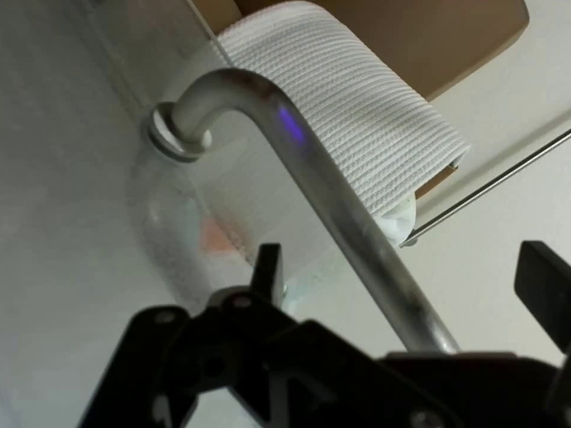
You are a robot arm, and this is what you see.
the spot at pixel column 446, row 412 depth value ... 0.069 m.
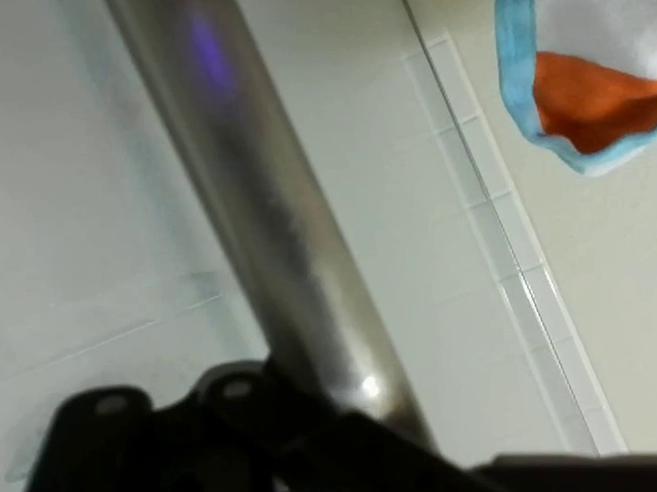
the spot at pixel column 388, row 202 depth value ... 0.909 m.
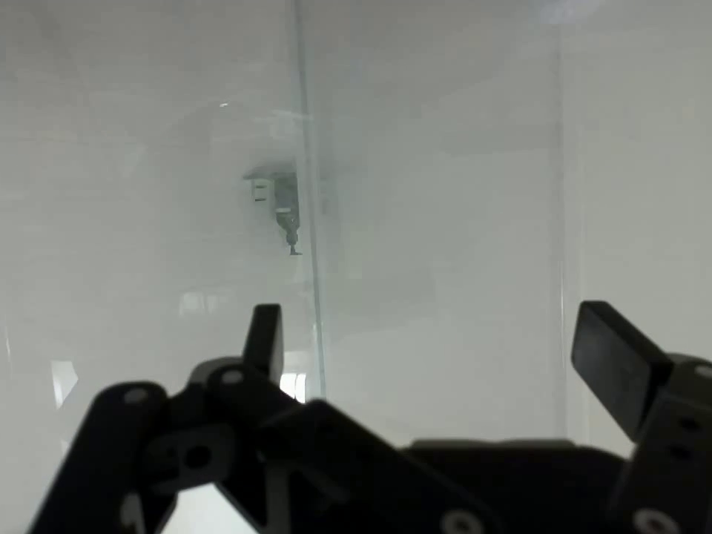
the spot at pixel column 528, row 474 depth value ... 0.091 m.
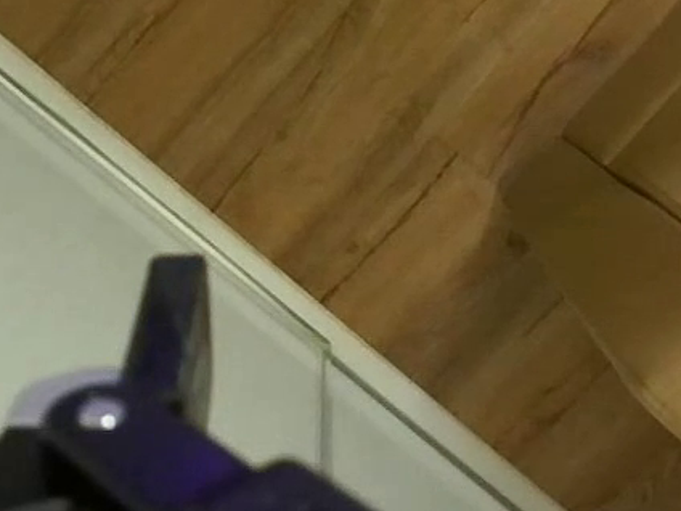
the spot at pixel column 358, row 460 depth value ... 1.276 m.
